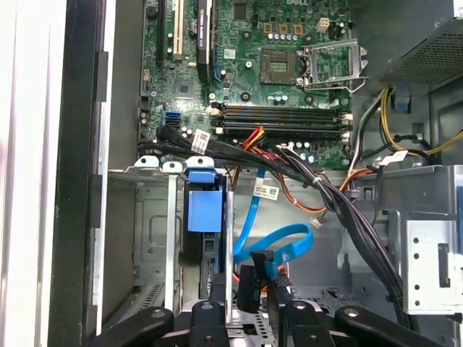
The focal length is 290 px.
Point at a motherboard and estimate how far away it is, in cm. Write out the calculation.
Pixel: (234, 66)
Opposite edges: (142, 72), (347, 85)
Size in the image = √((347 − 142)² + (85 − 72)²) = 205 px
Real size ≈ 23.6 cm
Depth = focal length × real size / size in the image = 290 × 23.6 / 205 = 33.4 cm
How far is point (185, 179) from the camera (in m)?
0.191
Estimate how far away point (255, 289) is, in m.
0.153
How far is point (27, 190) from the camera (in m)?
0.333
